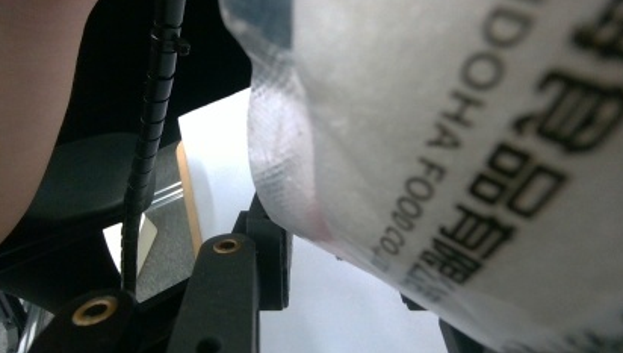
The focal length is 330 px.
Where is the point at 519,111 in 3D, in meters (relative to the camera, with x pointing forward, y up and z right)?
(0.038, 0.007, 0.024)

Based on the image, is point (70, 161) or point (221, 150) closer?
point (70, 161)

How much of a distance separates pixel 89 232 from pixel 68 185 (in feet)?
0.12

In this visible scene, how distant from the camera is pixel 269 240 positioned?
0.09 metres

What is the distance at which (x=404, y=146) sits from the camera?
0.05 m

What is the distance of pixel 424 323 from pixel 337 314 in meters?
0.05

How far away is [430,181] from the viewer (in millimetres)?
48

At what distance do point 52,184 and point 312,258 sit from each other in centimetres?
18.3

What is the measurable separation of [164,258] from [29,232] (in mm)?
975

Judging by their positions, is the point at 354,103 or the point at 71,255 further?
the point at 71,255

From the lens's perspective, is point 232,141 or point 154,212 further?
point 154,212

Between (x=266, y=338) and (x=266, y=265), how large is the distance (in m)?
0.14

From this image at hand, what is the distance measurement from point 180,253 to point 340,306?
3.336 ft

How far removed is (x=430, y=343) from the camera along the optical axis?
6.98 inches

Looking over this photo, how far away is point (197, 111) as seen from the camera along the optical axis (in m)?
0.36

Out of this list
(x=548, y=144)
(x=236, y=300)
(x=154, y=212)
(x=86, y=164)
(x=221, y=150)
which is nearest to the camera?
(x=548, y=144)

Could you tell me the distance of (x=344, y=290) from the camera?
20.6 centimetres

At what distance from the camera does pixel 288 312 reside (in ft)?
0.68

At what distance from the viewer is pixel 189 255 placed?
3.550 ft

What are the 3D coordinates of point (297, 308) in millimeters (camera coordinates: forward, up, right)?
(206, -83, -9)

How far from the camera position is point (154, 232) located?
1144mm

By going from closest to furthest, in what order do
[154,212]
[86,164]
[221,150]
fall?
[86,164] → [221,150] → [154,212]

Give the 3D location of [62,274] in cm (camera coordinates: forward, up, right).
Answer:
(23.8, -7.2, -18.2)
